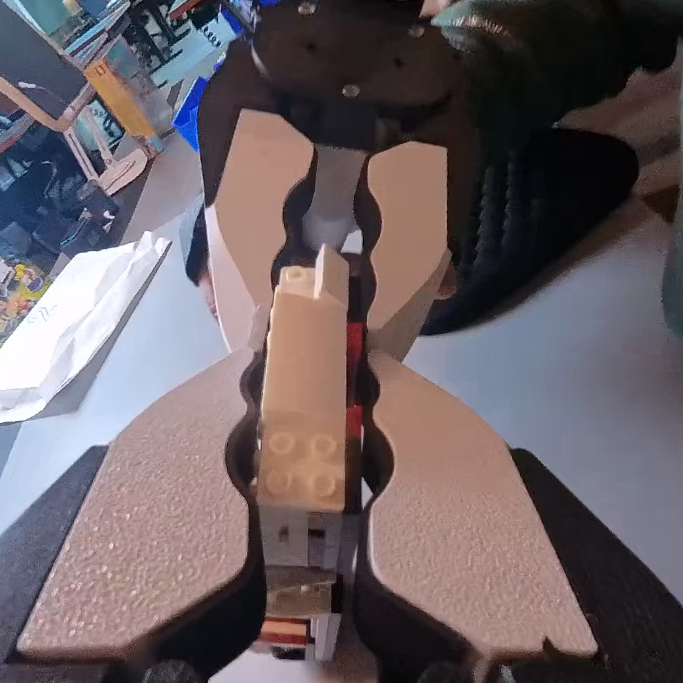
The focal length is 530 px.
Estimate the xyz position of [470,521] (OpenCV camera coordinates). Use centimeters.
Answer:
(1.9, 2.8, 7.9)

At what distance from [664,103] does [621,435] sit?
0.26 m

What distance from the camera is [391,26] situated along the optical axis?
0.20 m

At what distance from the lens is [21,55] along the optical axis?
3.451 feet

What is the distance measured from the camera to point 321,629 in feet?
0.45

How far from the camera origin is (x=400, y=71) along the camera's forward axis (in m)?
0.19

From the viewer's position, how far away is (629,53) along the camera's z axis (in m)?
0.35

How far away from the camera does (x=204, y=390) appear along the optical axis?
0.11m

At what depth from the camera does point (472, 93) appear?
0.30 m

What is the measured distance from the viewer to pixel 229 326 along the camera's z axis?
5.98 inches

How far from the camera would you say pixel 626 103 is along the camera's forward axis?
40.2cm

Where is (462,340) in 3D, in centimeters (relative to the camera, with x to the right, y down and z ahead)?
(7.0, 0.2, 32.2)

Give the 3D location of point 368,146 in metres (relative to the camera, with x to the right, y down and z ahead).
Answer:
(0.008, -0.068, 0.200)
